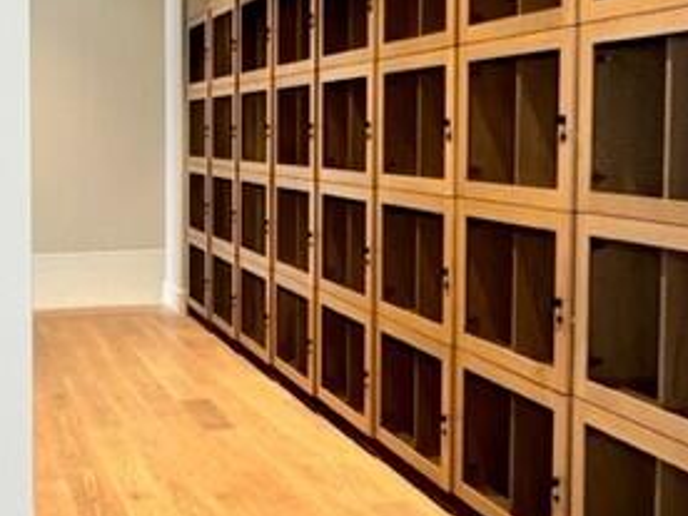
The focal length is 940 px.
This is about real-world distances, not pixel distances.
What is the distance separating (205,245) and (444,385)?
10.7 feet

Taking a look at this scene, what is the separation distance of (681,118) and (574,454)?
3.22 ft

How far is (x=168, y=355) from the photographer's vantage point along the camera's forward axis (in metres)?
5.71

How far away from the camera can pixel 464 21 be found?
3126 mm

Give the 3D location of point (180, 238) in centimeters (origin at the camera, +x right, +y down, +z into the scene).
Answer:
(-123, -15, 694)

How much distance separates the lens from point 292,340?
16.6 ft

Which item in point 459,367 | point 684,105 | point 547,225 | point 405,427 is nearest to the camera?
point 684,105

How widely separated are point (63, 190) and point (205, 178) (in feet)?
11.7

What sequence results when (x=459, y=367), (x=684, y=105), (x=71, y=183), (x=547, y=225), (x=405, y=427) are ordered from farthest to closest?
1. (x=71, y=183)
2. (x=405, y=427)
3. (x=459, y=367)
4. (x=547, y=225)
5. (x=684, y=105)

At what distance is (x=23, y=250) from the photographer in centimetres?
101

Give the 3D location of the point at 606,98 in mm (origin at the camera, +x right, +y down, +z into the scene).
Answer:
(697, -435, 2613)

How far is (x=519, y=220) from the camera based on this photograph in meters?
2.94

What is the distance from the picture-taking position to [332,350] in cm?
454

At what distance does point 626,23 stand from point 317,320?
246cm

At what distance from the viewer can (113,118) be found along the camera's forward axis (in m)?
9.40

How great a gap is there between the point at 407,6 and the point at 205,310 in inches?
131

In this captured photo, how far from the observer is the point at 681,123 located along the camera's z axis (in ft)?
7.90

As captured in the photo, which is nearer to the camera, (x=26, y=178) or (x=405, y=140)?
(x=26, y=178)

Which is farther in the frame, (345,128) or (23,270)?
(345,128)

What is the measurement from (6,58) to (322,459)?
126 inches

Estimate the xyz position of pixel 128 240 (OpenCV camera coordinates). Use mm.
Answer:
(-2282, -184, 9715)

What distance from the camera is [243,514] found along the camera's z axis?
3383mm

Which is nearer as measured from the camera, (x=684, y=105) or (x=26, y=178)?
(x=26, y=178)
